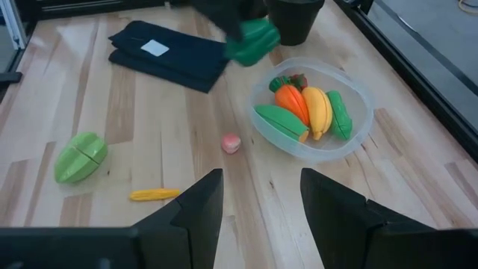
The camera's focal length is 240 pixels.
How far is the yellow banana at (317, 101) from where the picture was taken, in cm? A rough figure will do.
37 cm, roughly.
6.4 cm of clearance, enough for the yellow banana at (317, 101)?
Yes
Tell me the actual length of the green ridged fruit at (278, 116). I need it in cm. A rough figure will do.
8 cm.
